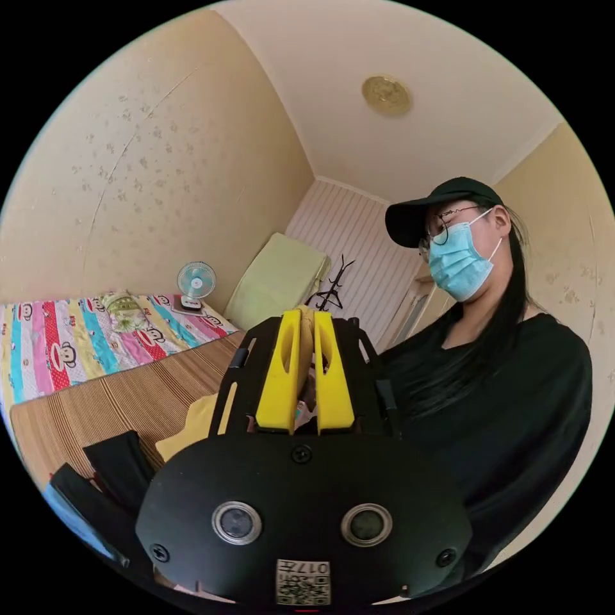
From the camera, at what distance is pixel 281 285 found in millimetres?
2630

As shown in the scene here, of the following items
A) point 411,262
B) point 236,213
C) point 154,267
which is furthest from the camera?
point 411,262

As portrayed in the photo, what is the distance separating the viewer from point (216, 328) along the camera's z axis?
1.577 m

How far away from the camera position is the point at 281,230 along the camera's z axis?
295.6cm

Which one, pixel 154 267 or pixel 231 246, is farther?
pixel 231 246

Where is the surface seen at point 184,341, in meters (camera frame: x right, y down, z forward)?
(-0.969, 0.206, 1.164)

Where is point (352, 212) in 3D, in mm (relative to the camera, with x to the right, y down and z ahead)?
(711, -1763, 2785)

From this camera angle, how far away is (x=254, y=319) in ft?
8.622

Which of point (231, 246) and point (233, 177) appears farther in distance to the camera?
point (231, 246)

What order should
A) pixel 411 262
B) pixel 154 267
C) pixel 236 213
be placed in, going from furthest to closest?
pixel 411 262 → pixel 236 213 → pixel 154 267

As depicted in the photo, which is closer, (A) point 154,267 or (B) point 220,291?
(A) point 154,267

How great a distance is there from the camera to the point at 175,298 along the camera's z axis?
1.602 meters

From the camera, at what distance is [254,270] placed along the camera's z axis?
8.762ft

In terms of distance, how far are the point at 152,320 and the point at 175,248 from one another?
0.745m

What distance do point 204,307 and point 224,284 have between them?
65.7 centimetres

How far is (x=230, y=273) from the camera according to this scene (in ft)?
7.791

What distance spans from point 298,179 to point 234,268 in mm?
1821

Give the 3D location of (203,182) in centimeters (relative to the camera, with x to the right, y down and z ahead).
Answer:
(-102.2, -124.4, 124.7)

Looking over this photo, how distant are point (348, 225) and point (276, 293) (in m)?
1.672

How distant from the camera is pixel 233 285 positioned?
101.41 inches

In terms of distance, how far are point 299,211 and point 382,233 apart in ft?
4.947

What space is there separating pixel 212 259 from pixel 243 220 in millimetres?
645

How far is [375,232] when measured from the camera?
273.5 cm
